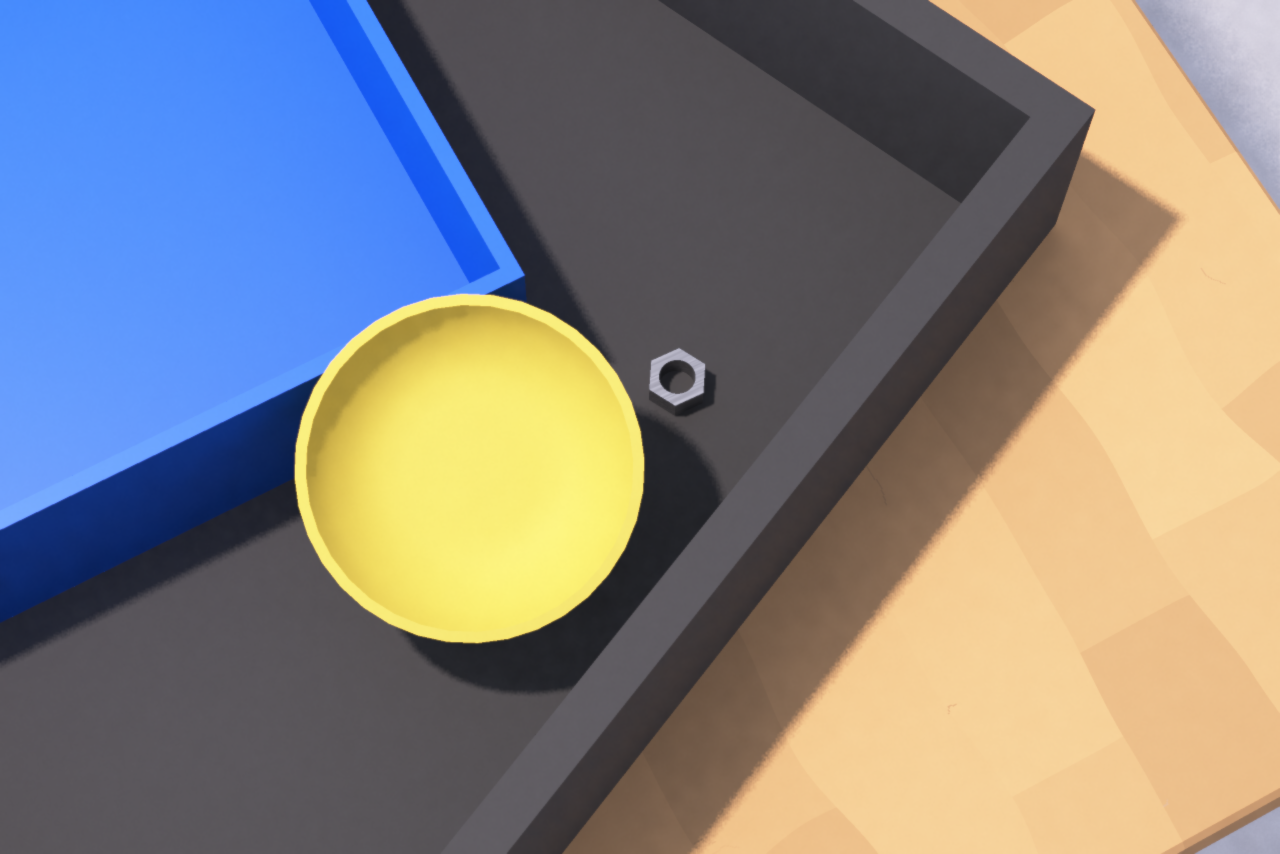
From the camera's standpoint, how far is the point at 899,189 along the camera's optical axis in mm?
834

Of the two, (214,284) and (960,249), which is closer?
(960,249)

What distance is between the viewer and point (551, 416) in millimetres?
758

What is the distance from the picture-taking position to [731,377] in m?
0.811

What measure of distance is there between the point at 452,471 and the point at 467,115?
13.9 cm

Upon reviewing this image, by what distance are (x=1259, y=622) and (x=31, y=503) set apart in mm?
352

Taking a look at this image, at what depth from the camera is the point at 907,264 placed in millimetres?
825

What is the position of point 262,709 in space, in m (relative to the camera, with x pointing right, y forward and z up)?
(-0.108, 0.772, -0.081)

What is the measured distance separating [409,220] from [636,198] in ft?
0.230

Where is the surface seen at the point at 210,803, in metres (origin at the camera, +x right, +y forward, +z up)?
(-0.121, 0.762, -0.106)

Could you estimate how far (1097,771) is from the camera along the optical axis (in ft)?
2.529

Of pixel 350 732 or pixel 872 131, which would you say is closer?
pixel 350 732

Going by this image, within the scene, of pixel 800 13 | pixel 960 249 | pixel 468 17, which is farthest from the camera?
pixel 468 17

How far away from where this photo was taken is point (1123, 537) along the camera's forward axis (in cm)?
79.7

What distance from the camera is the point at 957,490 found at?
0.802 meters

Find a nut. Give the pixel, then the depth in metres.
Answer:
(676, 364), 0.807 metres

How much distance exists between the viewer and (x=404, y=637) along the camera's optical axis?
2.560ft

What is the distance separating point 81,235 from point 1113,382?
0.316 m
